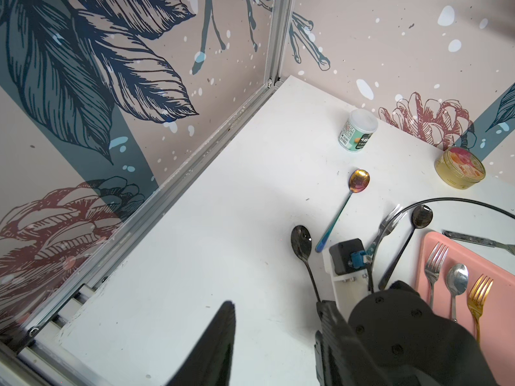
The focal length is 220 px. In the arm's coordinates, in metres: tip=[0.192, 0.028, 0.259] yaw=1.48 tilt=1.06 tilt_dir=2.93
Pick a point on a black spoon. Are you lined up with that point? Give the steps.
Black spoon: at (300, 235)
Spot straight below the gripper: (245, 331)
Offset right in the picture ≈ 0.080 m
Offset up in the picture ≈ 0.130 m
Picture right, in the arm's axes = (cos(yaw), sin(yaw)) = (cos(1.48), sin(1.48)) = (0.091, 0.996)
Picture up, in the arm's axes = (-sin(yaw), cos(yaw)) = (-0.996, 0.091)
Move = offset right × picture right + offset up × picture up = 0.080 × (0.091, 0.996) + 0.130 × (-0.996, 0.091) = (-0.122, 0.092) m
Target = tip + move = (0.192, 0.028) + (-0.122, 0.092) = (0.070, 0.120) m
Distance to move = √((-0.122)² + 0.092²) = 0.153 m
Lined up (within 0.02 m)? 0.153 ≥ 0.02, so no
